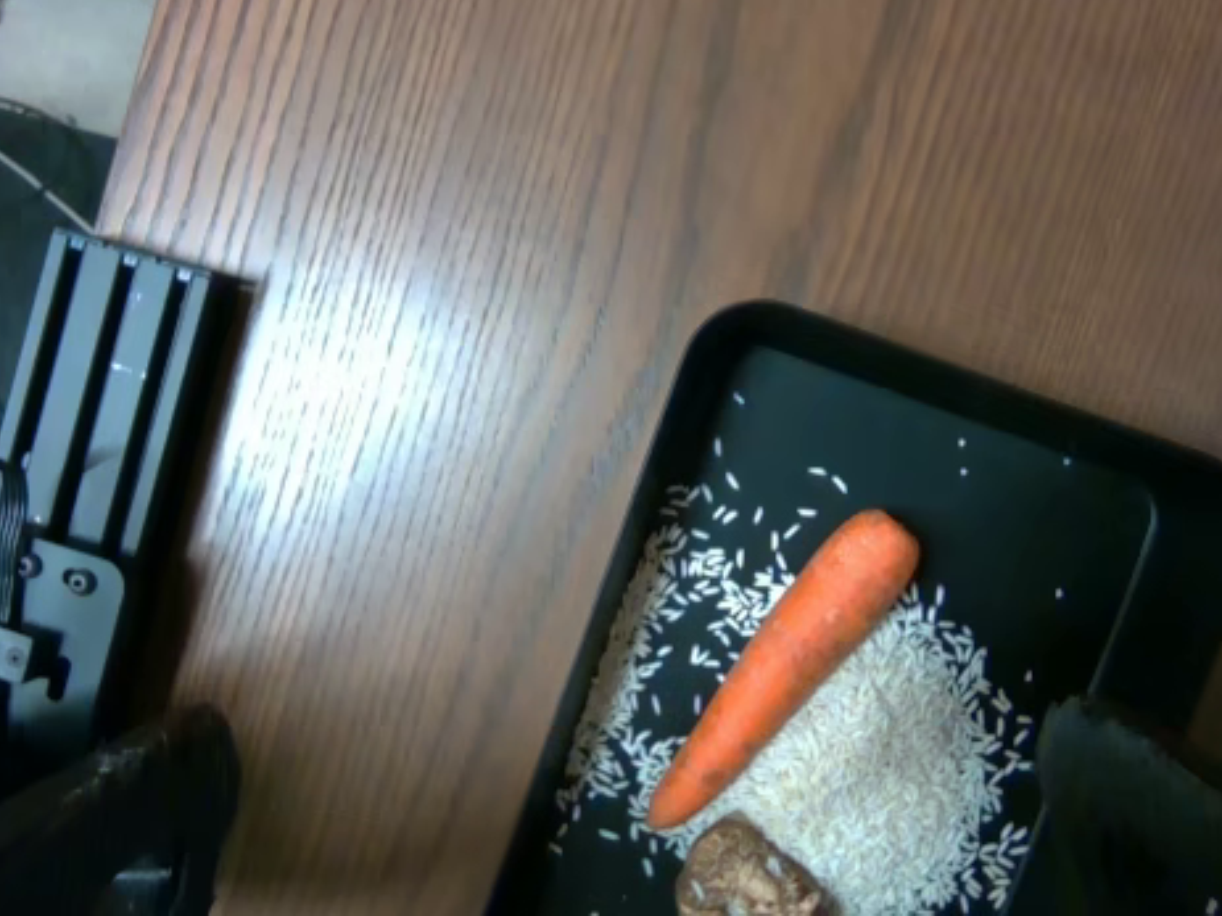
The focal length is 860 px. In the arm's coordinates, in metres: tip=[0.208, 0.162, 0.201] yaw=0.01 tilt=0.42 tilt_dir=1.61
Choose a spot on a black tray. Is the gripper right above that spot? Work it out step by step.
Black tray: pixel (1088, 510)
Where the gripper would land: (644, 521)
Error right in the image ≈ 0.155 m
Error up in the image ≈ 0.004 m
Image right, in the arm's axes = (cos(yaw), sin(yaw)) = (cos(0.01), sin(0.01)) = (1.000, 0.010)
Image up, in the arm's axes = (-sin(yaw), cos(yaw)) = (-0.010, 1.000)
Move = error right * image right + error up * image up = 0.155 * (1.000, 0.010) + 0.004 * (-0.010, 1.000) = (0.155, 0.006) m
Goal = tip + move = (0.208, 0.162) + (0.155, 0.006) = (0.363, 0.168) m
Distance to move = sqrt(0.155^2 + 0.006^2) = 0.155 m
Lined up (within 0.02 m)? 0.155 >= 0.02, so no
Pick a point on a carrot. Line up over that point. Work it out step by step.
Carrot: pixel (835, 603)
Where the gripper would land: (644, 521)
Error right in the image ≈ 0.062 m
Error up in the image ≈ -0.024 m
Image right, in the arm's axes = (cos(yaw), sin(yaw)) = (cos(0.01), sin(0.01)) = (1.000, 0.010)
Image up, in the arm's axes = (-sin(yaw), cos(yaw)) = (-0.010, 1.000)
Move = error right * image right + error up * image up = 0.062 * (1.000, 0.010) + (-0.024) * (-0.010, 1.000) = (0.062, -0.023) m
Goal = tip + move = (0.208, 0.162) + (0.062, -0.023) = (0.270, 0.139) m
Distance to move = sqrt(0.062^2 + (-0.023)^2) = 0.066 m
Lined up already (within 0.02 m)? 0.066 >= 0.02, so no
